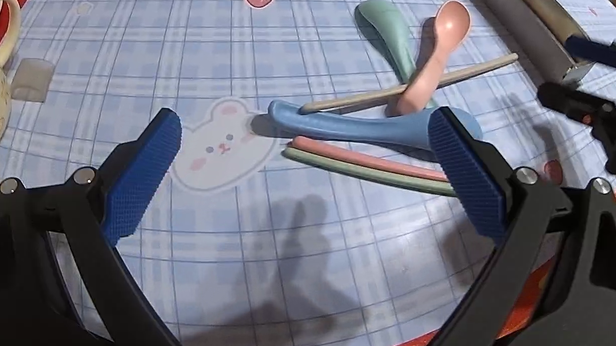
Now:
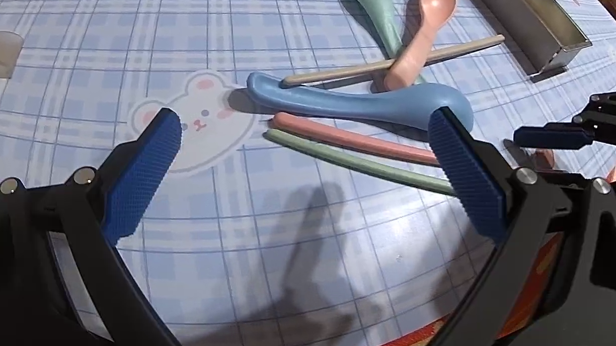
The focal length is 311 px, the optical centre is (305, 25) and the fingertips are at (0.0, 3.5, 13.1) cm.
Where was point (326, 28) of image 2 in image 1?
[343, 54]
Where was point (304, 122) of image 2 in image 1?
[321, 145]
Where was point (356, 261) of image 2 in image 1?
[365, 272]
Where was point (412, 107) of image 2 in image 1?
[423, 130]
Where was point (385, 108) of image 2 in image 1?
[398, 132]
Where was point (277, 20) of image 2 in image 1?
[296, 47]
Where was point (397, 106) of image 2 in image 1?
[409, 129]
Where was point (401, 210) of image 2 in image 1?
[409, 227]
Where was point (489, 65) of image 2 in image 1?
[502, 85]
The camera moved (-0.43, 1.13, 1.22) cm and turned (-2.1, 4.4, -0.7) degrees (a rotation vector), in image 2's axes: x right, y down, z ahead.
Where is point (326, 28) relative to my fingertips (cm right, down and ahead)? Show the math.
Same point in image 1: (343, 54)
Lens distortion: small
Corrected for the turn = (343, 54) rotated by (2.1, -4.4, 0.7) degrees = (319, 43)
Parallax in y = 43 - 28 = 15 px
Pixels from centre = 43 - 25 = 18 px
Depth = (focal length × move down - pixels from centre × move ahead) / parallax = (311 × 1.13 - 18 × 1.22) / 15 = (351.43 - 21.96) / 15 = 329.47 / 15 = 22.0 cm
Right of the camera = (x - centre x) × depth / focal length = (326 - 305) × 22.0 / 311 = 1.5 cm
Down from the camera = (y - centre y) × depth / focal length = (28 - 25) × 22.0 / 311 = 0.2 cm
Offset = (right, down, depth) - fingertips = (1.5, 0.2, 22.0) - (0.0, 3.5, 13.1) = (1.5, -3.3, 8.9) cm
Between the fingers? no
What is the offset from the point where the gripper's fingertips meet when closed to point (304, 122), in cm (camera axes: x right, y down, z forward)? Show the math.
Same point in image 1: (321, 145)
Lens distortion: too large to triangulate
Estimated depth ≈ 15.5 cm
Right of the camera ≈ -0.1 cm
Down from the camera ≈ 5.0 cm
Offset = (right, down, depth) - fingertips = (-0.1, 5.0, 15.5) - (0.0, 3.5, 13.1) = (-0.1, 1.5, 2.4) cm
Between the fingers? no
